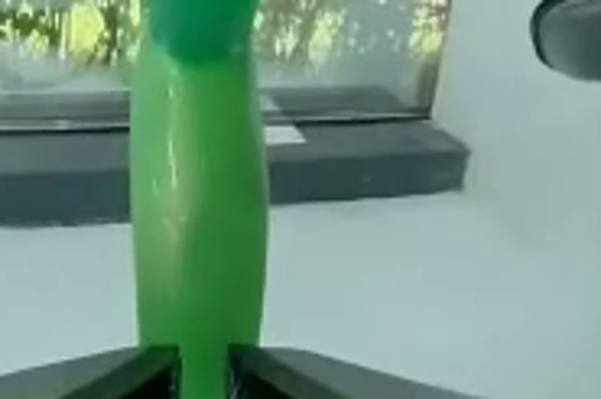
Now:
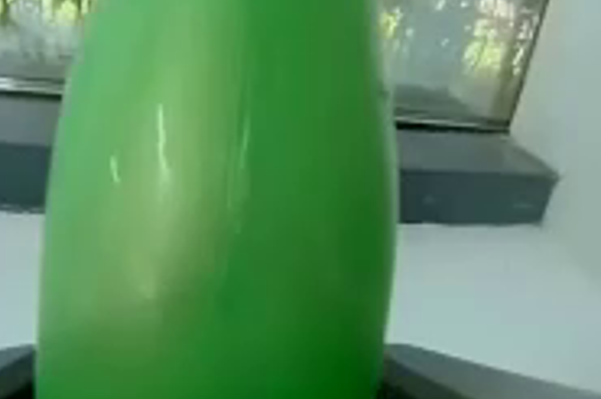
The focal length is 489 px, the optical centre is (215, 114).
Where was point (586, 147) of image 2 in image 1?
[497, 123]
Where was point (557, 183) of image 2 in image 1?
[471, 155]
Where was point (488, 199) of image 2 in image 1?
[414, 174]
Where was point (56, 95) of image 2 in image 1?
[48, 131]
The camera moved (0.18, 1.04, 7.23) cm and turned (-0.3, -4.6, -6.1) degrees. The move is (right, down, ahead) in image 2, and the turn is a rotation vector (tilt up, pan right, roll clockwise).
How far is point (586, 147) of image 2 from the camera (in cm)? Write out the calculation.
Match in image 1: (497, 123)
Lens distortion: too large to triangulate
Depth: about 31.4 cm
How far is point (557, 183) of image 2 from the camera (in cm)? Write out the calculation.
Match in image 1: (471, 155)
Lens distortion: too large to triangulate
Depth: about 33.7 cm
